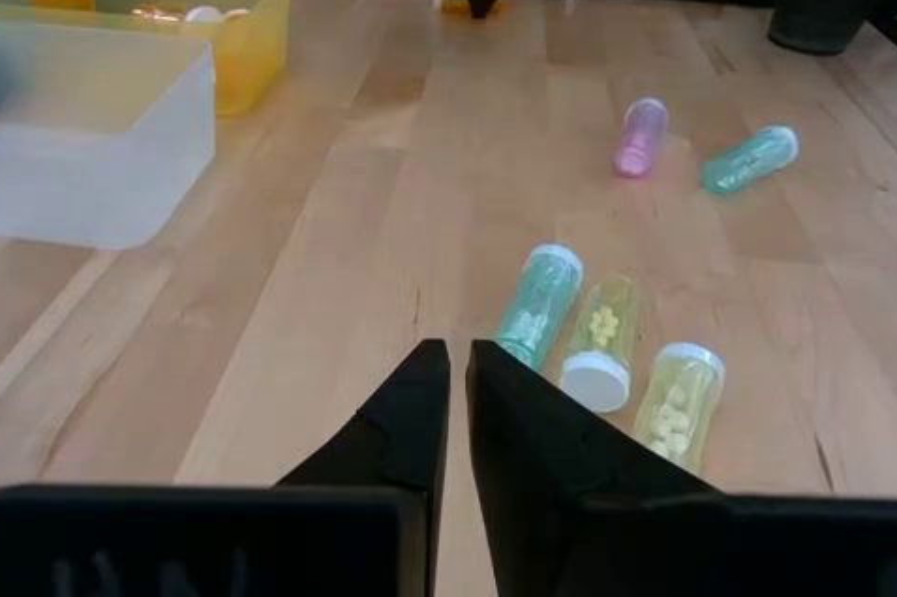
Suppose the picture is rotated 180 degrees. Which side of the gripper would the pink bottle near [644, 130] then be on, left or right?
left
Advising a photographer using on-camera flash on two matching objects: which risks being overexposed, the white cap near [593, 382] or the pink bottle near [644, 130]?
the white cap
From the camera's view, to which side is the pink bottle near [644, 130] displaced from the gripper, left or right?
right
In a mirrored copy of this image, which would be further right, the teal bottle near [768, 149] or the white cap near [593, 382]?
the white cap
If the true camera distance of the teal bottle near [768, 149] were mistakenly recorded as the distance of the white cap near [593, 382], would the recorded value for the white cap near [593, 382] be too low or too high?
too high
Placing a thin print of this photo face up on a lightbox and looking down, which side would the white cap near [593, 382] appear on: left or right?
right
